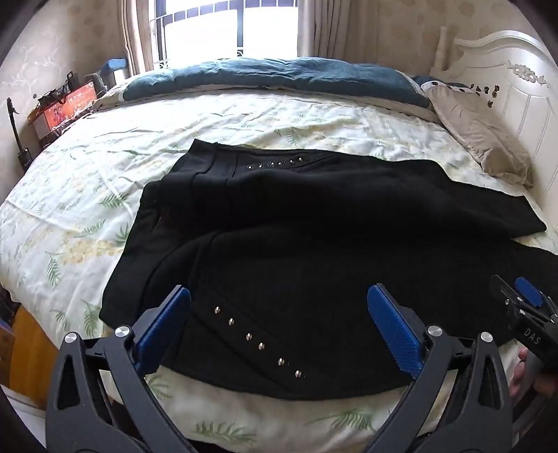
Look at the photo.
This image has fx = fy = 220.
lens-to-spot at <440, 255> distance (centimetres): 19
depth reading for the spot at <249, 193> (centimetres): 23
depth of the spot at <371, 212> (centimetres): 21
sensor-to-spot at <141, 93> distance (centimetres): 70
the spot at <362, 104> observed depth (centimetres): 63
less depth (the spot at <337, 201> vs the spot at <198, 380>): spot at <198, 380>
distance from the spot at <198, 380> to the spot at <440, 255> (centimetres): 27
spatial distance the spot at <362, 104> to the spot at <249, 193> (centimetres): 65
